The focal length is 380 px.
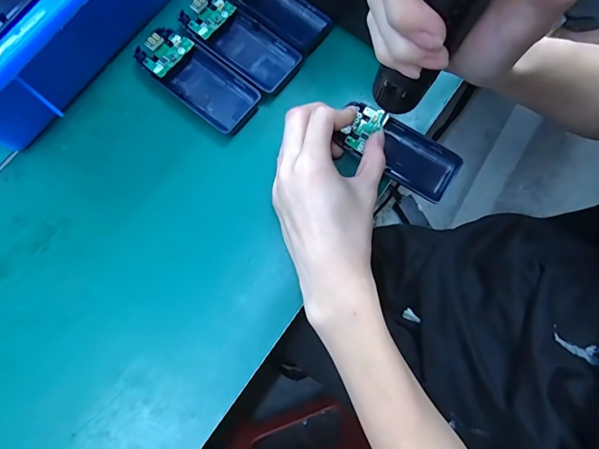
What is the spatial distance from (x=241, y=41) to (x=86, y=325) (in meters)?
0.256

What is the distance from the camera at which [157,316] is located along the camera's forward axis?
286 millimetres

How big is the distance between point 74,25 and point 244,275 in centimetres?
22.2

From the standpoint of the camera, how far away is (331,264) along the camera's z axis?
24.7 cm

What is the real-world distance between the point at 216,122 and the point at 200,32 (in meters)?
0.076

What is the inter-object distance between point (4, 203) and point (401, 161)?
12.09 inches

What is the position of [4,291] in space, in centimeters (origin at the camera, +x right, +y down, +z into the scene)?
(-21.3, 4.8, 28.7)

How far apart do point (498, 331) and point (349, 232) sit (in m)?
0.236

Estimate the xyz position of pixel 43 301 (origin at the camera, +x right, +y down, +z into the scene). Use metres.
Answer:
(-0.186, 0.056, 0.287)

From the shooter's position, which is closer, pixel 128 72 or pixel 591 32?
pixel 128 72

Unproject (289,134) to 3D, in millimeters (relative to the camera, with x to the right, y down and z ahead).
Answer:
(-6, -63, 265)

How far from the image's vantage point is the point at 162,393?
275mm

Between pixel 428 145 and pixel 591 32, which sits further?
pixel 591 32

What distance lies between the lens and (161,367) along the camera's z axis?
0.279 metres

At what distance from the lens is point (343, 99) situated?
0.326 metres

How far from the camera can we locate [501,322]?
1.243ft

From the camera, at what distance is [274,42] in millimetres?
321

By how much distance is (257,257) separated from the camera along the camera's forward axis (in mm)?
295

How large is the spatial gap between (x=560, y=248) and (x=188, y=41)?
0.431m

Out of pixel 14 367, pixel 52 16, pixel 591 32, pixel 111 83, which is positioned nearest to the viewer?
pixel 52 16

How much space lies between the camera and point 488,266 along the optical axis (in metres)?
0.398

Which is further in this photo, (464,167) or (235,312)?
(464,167)

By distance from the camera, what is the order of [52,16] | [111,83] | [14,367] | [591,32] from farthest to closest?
[591,32]
[111,83]
[14,367]
[52,16]
